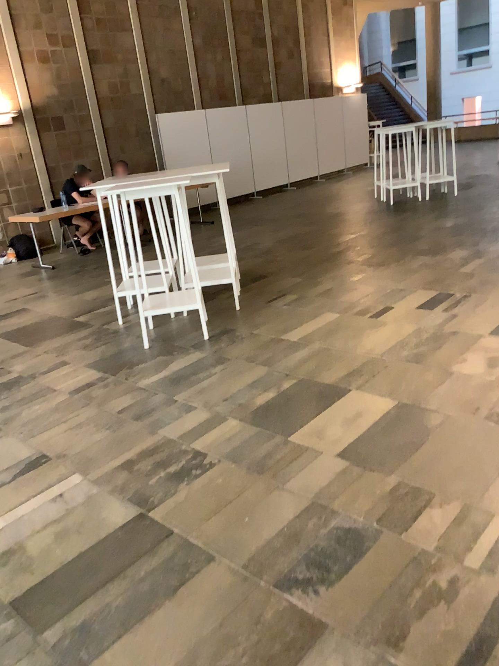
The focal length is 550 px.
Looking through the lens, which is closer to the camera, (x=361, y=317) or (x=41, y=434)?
(x=41, y=434)

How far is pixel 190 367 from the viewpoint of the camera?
3.77 metres

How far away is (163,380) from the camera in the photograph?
3621 mm

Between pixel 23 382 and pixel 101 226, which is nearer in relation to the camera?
pixel 23 382

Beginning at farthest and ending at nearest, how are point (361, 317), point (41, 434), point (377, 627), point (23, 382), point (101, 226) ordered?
point (101, 226) > point (361, 317) > point (23, 382) > point (41, 434) > point (377, 627)

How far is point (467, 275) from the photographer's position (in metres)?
4.83

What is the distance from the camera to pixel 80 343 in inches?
177

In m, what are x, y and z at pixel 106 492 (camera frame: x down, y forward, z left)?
(0.75, 2.52, 0.64)

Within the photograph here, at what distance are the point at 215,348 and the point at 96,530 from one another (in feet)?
6.27

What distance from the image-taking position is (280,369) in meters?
3.55

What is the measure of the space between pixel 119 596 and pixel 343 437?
4.14 ft

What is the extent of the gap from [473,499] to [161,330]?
290 cm

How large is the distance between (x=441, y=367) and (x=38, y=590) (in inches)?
94.4

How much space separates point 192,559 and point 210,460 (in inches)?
25.7

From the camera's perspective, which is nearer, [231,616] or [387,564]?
[231,616]

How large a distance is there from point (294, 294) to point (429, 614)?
11.3ft

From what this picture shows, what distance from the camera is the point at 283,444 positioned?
8.90 ft

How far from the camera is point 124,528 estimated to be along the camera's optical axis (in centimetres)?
226

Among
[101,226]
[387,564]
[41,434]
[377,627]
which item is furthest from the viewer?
[101,226]

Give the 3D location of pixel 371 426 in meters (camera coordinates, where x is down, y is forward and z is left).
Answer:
(0.50, 2.76, -0.61)

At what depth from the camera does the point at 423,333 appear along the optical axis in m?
3.78

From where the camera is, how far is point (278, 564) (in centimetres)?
197

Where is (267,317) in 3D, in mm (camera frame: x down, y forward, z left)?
(-67, 4488, -157)
